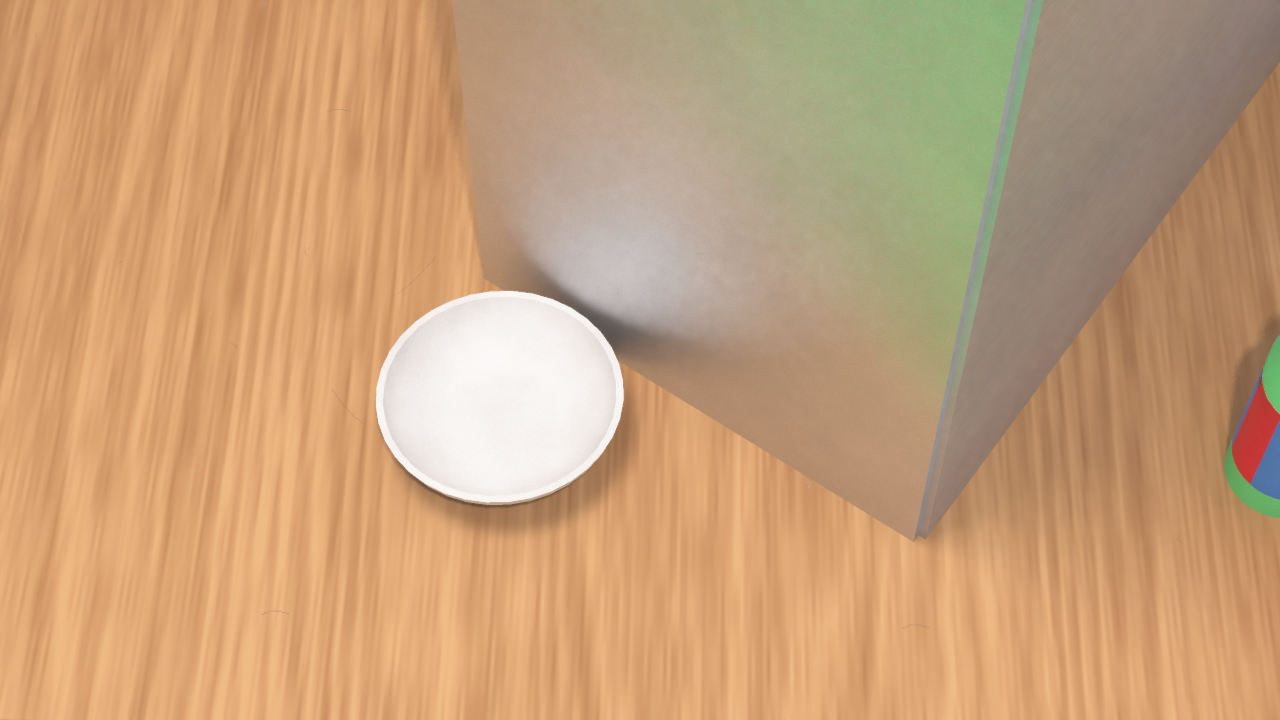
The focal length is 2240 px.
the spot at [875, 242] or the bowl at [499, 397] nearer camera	The spot at [875, 242].
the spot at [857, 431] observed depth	89 cm.
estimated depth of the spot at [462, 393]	97 cm.
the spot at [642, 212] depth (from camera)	87 cm.
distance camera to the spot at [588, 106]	84 cm.
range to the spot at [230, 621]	91 cm.
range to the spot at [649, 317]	93 cm.
